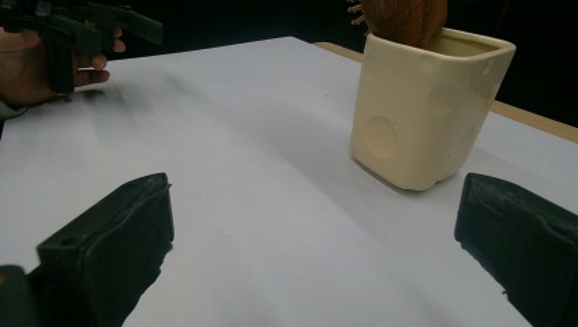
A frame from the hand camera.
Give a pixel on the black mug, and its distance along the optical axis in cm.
can't see any black mug
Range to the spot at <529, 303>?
about 6.5 cm
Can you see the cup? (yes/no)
yes
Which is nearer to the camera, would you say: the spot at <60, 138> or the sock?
not in the image
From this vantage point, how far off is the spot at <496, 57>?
about 18.8 cm
